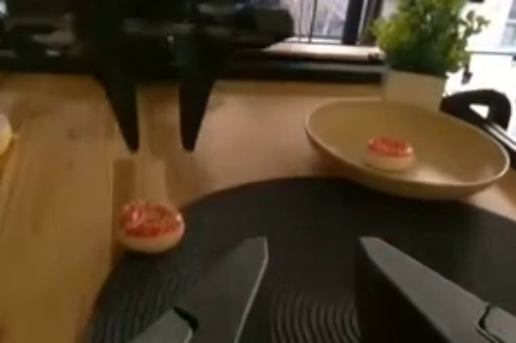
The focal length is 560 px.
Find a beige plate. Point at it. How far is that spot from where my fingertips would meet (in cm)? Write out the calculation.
Where the fingertips would meet: at (322, 259), depth ~ 10.9 cm
Beige plate: at (461, 161), depth ~ 55.9 cm
Ahead = object depth - fingertip depth = 55.9 - 10.9 = 45.0 cm
Right of the fingertips ~ 18.2 cm
Down from the fingertips ~ -2.1 cm
Total distance = sqrt(ahead**2 + right**2 + down**2) = sqrt(45.0**2 + 18.2**2 + (-2.1)**2) = 48.6 cm
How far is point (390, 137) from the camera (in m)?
0.597
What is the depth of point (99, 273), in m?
0.372
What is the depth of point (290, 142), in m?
0.584
